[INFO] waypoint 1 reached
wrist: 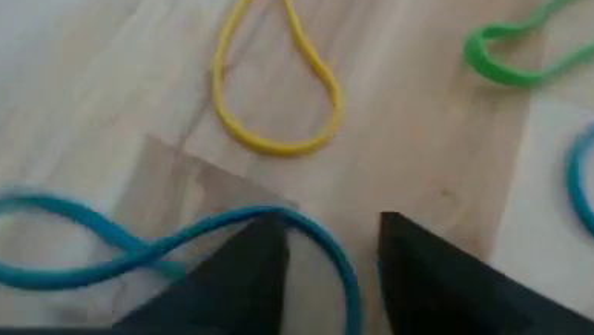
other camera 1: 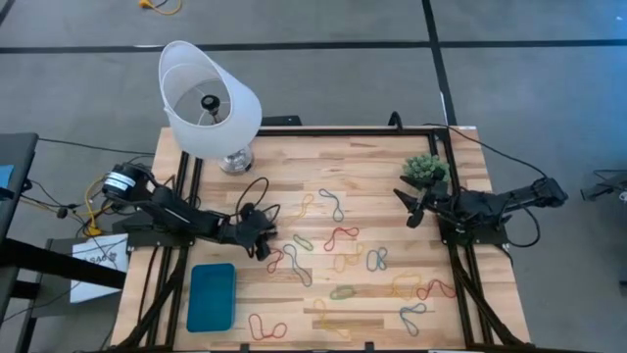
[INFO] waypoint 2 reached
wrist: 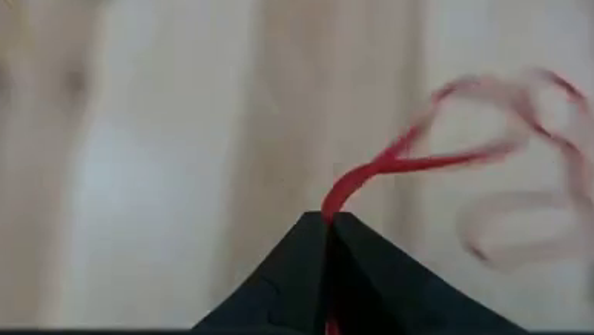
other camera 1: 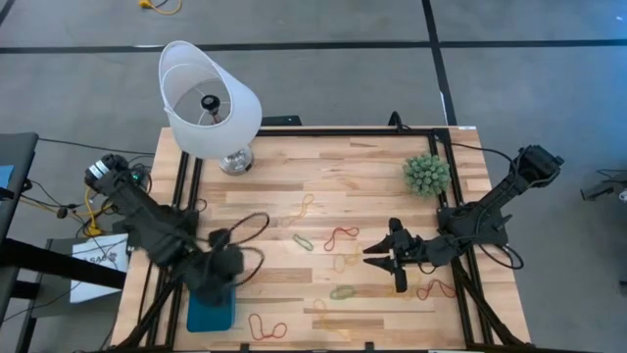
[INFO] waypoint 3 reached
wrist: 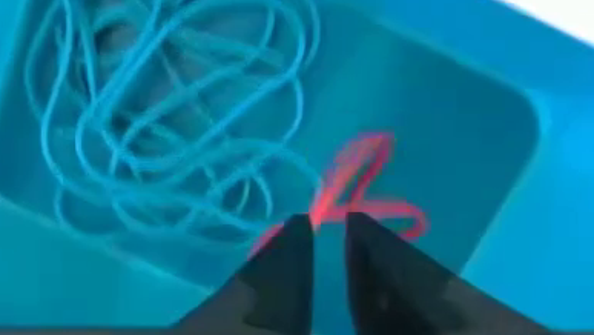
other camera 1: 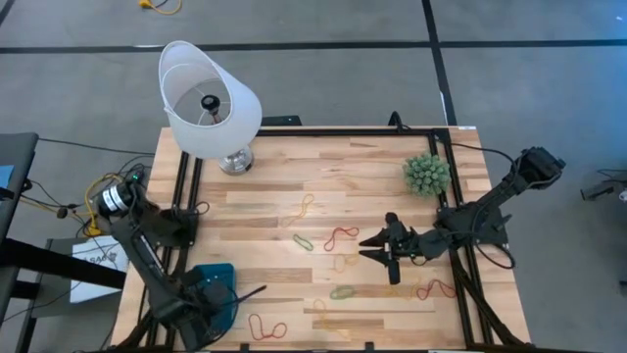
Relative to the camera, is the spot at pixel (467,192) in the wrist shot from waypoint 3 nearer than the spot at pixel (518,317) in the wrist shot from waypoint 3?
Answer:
nope
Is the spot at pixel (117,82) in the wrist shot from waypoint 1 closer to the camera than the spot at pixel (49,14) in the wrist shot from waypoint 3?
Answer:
yep
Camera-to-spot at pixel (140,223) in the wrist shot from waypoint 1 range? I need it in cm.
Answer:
9.0 centimetres
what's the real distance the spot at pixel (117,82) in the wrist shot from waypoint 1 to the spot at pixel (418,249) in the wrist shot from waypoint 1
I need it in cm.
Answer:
6.6 centimetres
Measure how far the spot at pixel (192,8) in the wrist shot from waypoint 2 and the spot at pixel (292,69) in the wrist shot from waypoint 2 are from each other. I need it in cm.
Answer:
6.9 centimetres
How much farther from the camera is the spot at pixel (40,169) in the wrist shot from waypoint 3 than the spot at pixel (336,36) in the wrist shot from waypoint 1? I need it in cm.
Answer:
5.6 centimetres
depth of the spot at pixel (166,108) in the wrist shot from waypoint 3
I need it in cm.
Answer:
15.6 centimetres
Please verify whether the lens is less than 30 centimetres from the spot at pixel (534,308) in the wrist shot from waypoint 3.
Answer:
yep
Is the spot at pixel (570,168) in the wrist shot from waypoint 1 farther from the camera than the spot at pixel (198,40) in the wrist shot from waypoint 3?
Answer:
nope
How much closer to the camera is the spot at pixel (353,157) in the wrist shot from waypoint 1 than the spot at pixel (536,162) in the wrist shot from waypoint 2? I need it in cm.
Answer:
19.4 centimetres
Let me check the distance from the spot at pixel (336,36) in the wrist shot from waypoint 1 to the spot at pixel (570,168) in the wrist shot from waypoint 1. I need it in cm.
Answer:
5.4 centimetres
